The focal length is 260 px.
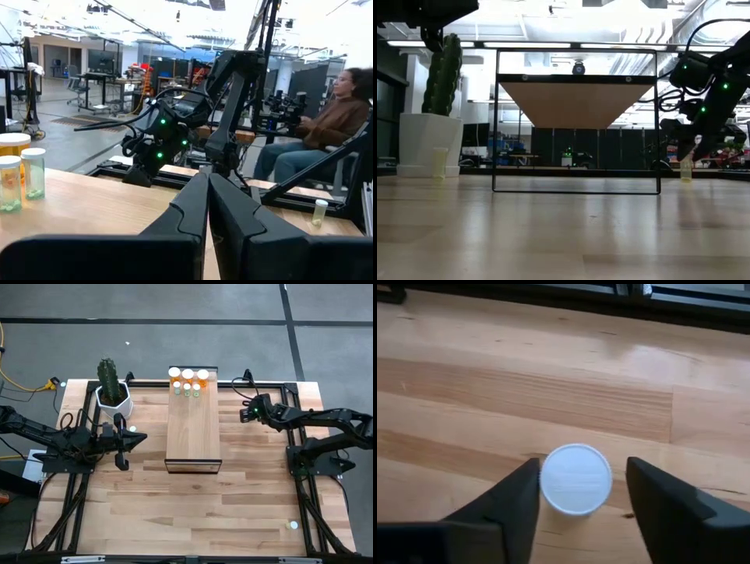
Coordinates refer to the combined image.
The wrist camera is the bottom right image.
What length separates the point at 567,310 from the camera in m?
0.20

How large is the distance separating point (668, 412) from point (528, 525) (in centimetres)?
11.9

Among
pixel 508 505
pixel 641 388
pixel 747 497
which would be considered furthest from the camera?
pixel 641 388

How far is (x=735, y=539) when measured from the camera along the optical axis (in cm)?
4.9

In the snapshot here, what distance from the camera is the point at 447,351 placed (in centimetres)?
19.0

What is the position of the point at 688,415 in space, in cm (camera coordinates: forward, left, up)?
(16.1, -7.8, 0.6)

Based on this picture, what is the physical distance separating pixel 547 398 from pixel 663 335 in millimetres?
97

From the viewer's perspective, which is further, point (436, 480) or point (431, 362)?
point (431, 362)

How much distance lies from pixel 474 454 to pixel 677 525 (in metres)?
0.12

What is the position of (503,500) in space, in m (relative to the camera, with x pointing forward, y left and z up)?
(0.068, 0.016, -0.020)

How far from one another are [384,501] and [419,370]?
0.09m

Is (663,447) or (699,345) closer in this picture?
(663,447)

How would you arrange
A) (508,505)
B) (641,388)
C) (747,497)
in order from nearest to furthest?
(508,505), (747,497), (641,388)

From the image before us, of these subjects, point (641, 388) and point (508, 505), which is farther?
point (641, 388)

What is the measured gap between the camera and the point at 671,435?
15.7 centimetres

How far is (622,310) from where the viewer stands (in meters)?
0.19

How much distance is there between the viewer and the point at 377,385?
0.595 feet

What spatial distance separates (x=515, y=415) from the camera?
168 mm

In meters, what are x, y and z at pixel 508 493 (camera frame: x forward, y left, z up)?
(0.072, 0.015, -0.019)

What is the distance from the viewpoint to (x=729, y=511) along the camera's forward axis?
61 mm

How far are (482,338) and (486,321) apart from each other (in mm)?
16

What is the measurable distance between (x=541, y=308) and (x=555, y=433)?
104 mm

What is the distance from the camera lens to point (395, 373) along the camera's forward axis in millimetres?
185
